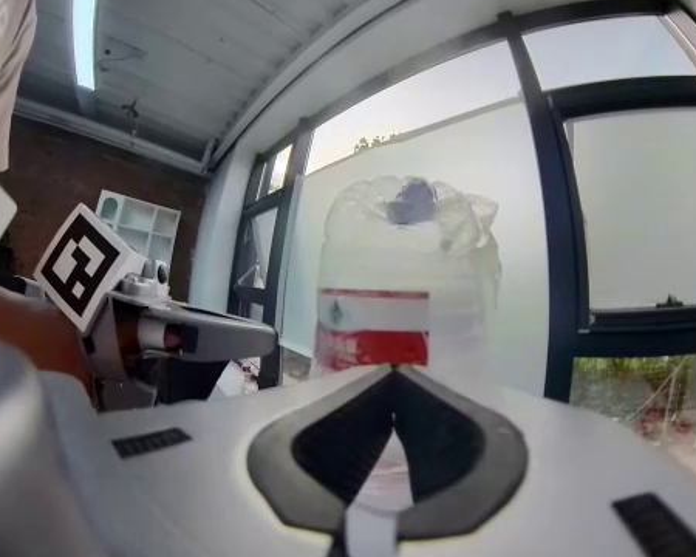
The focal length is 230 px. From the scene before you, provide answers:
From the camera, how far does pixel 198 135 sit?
2604 mm

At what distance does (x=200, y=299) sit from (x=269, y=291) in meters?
1.144

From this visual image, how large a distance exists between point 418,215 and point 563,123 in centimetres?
84.9

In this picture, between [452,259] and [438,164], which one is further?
[438,164]

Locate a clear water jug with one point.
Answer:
(385, 268)

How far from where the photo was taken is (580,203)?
0.465m

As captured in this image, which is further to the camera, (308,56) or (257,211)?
(257,211)

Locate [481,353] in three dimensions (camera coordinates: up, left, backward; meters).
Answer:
(-0.100, -0.164, -0.261)

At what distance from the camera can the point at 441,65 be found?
946mm

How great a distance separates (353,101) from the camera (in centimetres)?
142.7

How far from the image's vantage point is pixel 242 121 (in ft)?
6.723

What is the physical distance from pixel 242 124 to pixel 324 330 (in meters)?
2.666

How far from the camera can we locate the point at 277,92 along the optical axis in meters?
1.623

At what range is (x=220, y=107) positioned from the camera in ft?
6.887

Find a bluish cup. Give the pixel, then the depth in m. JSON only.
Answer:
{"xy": [409, 206], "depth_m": 0.253}

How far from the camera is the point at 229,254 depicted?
7.831 ft

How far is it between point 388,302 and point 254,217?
8.124 ft

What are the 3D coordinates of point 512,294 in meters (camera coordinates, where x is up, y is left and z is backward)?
(-0.070, -0.560, -0.680)

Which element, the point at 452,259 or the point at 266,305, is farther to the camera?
the point at 266,305
